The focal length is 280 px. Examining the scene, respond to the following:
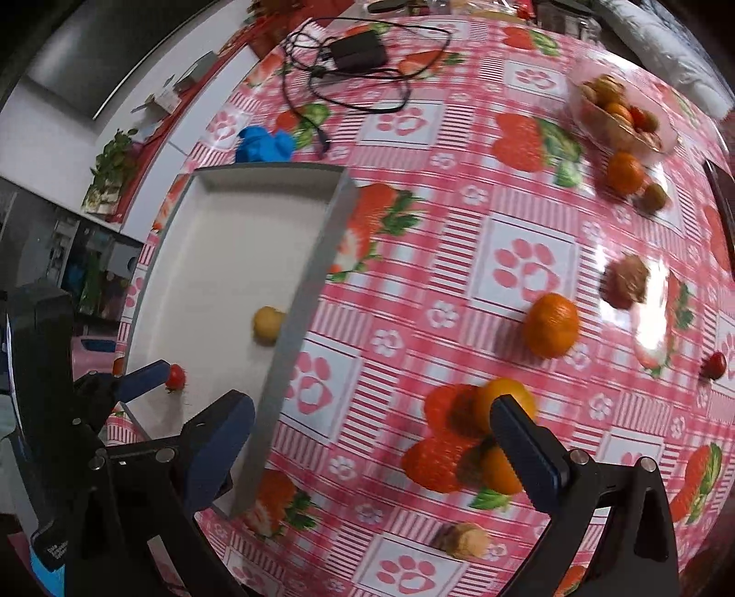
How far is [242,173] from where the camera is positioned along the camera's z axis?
234mm

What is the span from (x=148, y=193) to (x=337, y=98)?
142.8 centimetres

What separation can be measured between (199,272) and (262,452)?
19.1 centimetres

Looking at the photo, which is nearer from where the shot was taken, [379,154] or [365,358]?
[365,358]

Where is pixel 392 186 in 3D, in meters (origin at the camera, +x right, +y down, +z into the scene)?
(0.018, -0.102, 0.211)

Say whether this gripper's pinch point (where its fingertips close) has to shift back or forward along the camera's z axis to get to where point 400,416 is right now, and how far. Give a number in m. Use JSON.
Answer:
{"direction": "forward", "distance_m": 0.047}

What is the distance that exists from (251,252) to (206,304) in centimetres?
7.0

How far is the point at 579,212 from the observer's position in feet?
0.53

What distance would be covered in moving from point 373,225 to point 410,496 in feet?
0.65

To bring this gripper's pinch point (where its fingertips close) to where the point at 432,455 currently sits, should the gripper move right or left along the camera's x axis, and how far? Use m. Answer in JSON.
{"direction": "right", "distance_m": 0.039}

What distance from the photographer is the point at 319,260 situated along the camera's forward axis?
0.19 meters

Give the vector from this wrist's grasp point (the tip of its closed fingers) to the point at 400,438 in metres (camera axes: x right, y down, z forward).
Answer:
(0.019, 0.046, 0.044)

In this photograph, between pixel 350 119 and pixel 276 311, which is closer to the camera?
pixel 276 311

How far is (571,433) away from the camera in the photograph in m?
0.14

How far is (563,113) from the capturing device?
0.582 feet

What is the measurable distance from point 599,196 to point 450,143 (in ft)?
0.44

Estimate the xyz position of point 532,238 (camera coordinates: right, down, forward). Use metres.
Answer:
(0.114, -0.052, 0.172)

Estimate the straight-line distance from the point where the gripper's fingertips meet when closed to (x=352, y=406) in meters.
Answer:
0.07

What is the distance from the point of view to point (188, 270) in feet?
0.86

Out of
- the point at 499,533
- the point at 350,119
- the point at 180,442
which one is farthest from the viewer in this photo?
the point at 350,119

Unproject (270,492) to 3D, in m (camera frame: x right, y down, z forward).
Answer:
(-0.083, 0.149, 0.191)

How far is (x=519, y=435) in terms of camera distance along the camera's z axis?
7.9cm

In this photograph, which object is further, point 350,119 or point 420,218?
point 350,119

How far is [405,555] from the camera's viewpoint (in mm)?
152

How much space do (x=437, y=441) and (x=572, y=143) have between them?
0.898ft

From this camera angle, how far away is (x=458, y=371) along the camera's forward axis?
0.564 feet

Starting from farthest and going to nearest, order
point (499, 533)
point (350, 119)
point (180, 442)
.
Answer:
point (350, 119) > point (499, 533) > point (180, 442)
